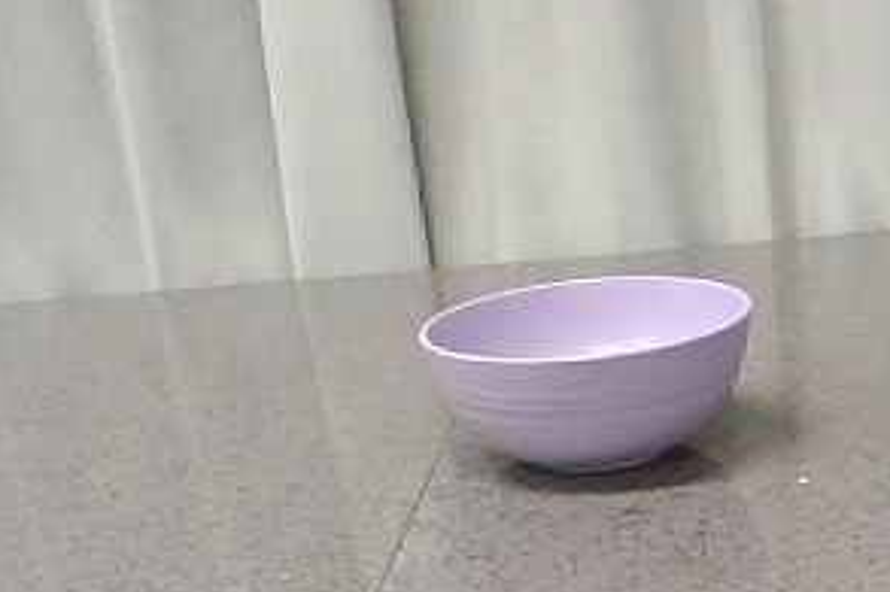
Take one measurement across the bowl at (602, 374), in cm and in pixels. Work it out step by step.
Physical size: about 11.4 cm
Endpoints: (435, 374), (736, 374)
Size in pixels = 736 - 435 = 301 px
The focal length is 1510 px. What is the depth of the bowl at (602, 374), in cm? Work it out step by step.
Distance from the camera = focal length * physical size / size in pixels = 1510 * 11.4 / 301 = 57.2 cm
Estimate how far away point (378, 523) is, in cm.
56.8
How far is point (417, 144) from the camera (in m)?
1.006
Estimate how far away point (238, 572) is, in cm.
53.7
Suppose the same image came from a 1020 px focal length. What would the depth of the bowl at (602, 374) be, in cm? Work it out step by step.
Distance from the camera = focal length * physical size / size in pixels = 1020 * 11.4 / 301 = 38.6 cm
